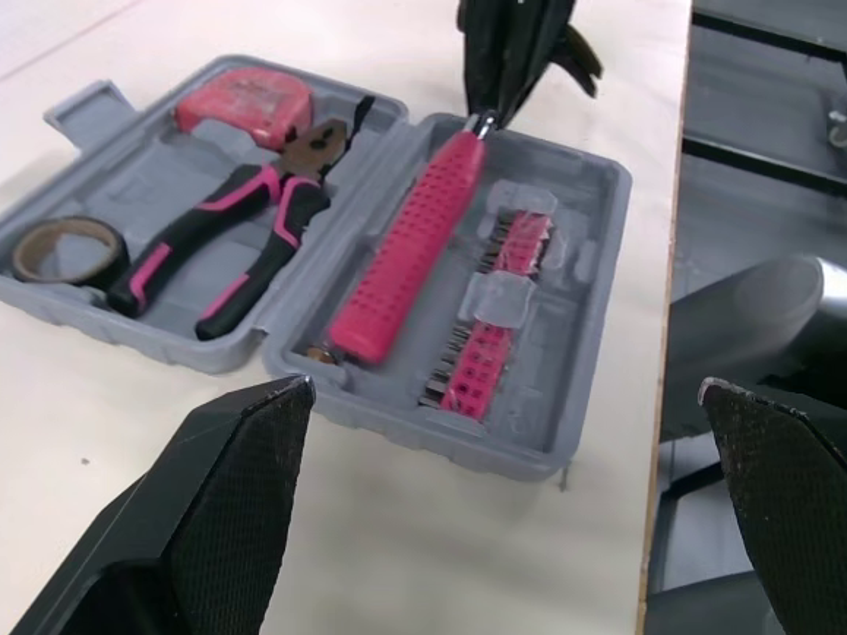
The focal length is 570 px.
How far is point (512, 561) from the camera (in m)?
0.18
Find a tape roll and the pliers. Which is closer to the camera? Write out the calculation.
Tape roll: pixel (40, 240), depth ≈ 23.2 cm
Pliers: pixel (287, 183), depth ≈ 26.7 cm
Compare the depths: 23.2 < 26.7
Closer to the camera: tape roll
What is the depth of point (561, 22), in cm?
23.0
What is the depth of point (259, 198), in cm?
26.4
